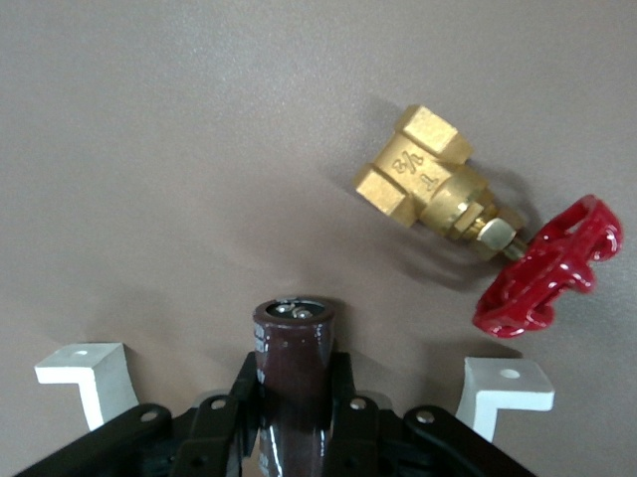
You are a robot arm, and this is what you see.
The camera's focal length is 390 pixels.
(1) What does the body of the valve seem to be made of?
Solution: The valve body seems to be made of brass.
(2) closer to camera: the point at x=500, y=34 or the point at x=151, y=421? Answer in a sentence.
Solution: I'd say the point at x=151, y=421.
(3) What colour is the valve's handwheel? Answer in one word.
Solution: Red
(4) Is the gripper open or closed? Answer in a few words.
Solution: Closed around the dark cylinder
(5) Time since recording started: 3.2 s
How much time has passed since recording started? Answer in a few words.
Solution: 3.2 s
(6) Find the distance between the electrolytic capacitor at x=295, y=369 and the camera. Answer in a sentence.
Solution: I'd say 0.13 m.
